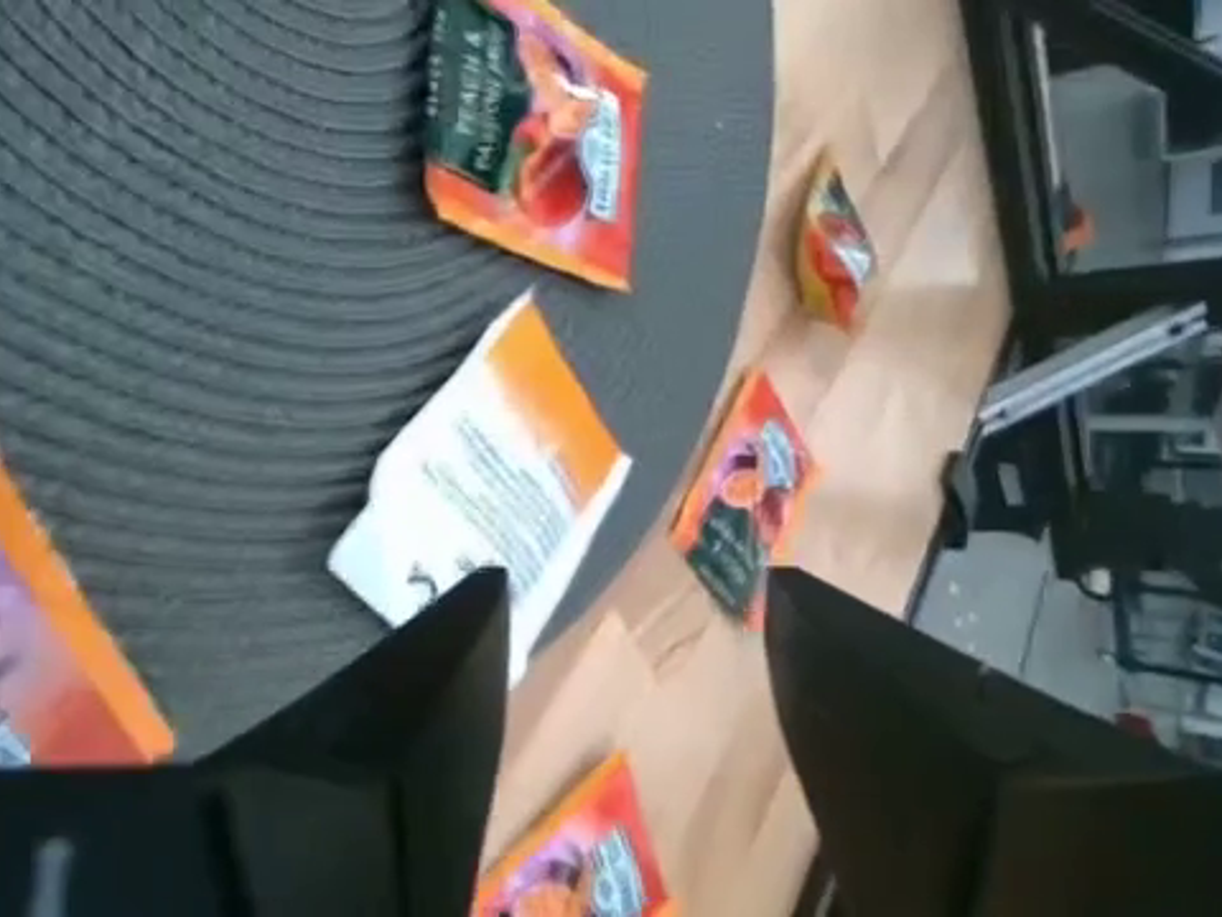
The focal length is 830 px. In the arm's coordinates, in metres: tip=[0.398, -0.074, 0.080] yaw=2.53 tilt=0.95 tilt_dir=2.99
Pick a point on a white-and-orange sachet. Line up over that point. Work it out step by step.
White-and-orange sachet: at (484, 492)
Where the gripper would land: (297, 572)
Error right in the picture ≈ 0.043 m
Error up in the picture ≈ 0.015 m
Picture right, in the arm's axes = (cos(yaw), sin(yaw)) = (cos(2.53), sin(2.53)) = (-0.819, 0.574)
Picture up, in the arm's axes = (-sin(yaw), cos(yaw)) = (-0.574, -0.819)
Move = error right * picture right + error up * picture up = 0.043 * (-0.819, 0.574) + 0.015 * (-0.574, -0.819) = (-0.044, 0.012) m
Target = tip + move = (0.398, -0.074) + (-0.044, 0.012) = (0.354, -0.062) m
Length of the move = sqrt((-0.044)^2 + 0.012^2) = 0.046 m
Already lined up (within 0.02 m)? 0.046 >= 0.02, so no
